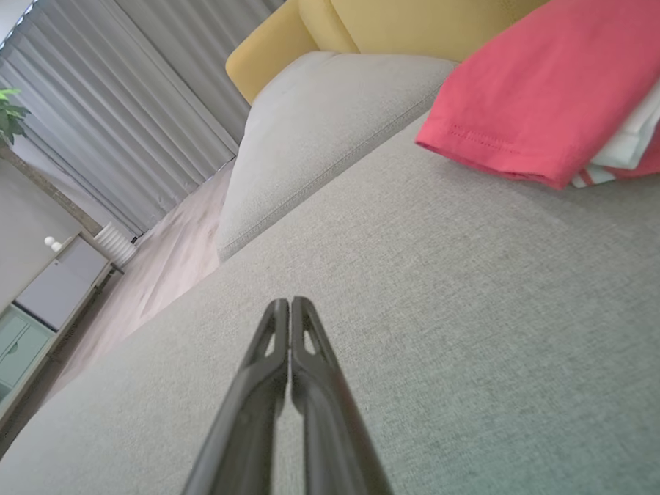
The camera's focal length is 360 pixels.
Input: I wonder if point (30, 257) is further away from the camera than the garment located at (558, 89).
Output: Yes.
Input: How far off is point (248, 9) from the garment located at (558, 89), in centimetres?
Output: Roughly 369.6 centimetres.
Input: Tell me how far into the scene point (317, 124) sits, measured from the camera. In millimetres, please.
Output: Roughly 738 millimetres.
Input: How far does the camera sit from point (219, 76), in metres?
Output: Its depth is about 3.406 metres.
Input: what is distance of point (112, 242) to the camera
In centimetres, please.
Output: I'd say 312.6 centimetres.
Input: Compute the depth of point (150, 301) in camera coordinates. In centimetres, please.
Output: 191.5 centimetres.
